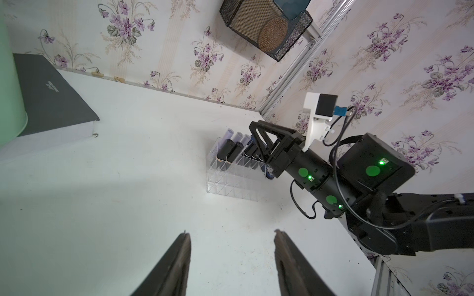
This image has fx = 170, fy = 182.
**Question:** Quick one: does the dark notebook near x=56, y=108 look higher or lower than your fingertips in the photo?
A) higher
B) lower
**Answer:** A

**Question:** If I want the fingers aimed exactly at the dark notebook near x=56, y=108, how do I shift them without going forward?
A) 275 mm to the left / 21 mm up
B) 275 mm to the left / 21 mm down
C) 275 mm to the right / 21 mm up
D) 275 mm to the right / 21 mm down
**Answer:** A

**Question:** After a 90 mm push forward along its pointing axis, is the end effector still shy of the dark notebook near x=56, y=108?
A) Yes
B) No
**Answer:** A

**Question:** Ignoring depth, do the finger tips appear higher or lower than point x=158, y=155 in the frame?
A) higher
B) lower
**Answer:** B

